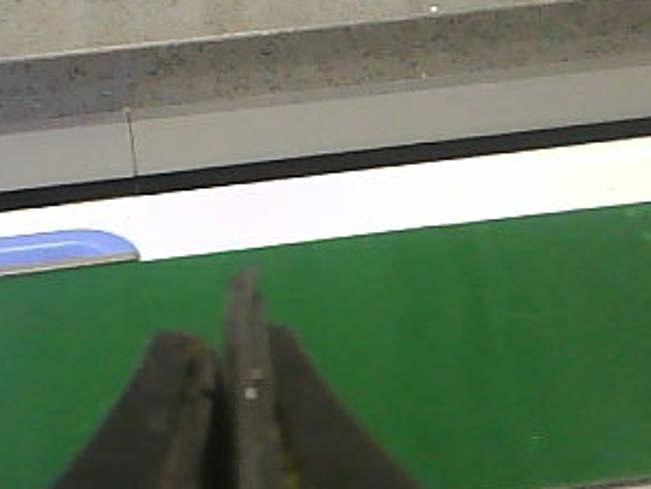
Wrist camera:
[request] Is the distance from the camera to the spot at pixel [406, 3] smaller than the distance from the camera to the spot at pixel [316, 406]? True or false?
[reply] false
[request] Does the gap between the lens and the spot at pixel [134, 91] exceed 97 centimetres? True or false?
[reply] false
[request] Please report the distance between the lens and the spot at pixel [224, 459].
[reply] 10.3 centimetres
[request] Between the spot at pixel [408, 312] and the spot at pixel [224, 404], what's closest to the camera?
[reply] the spot at pixel [224, 404]
[request] Give me the range from the camera to the spot at pixel [226, 187].
[reply] 60.8 centimetres
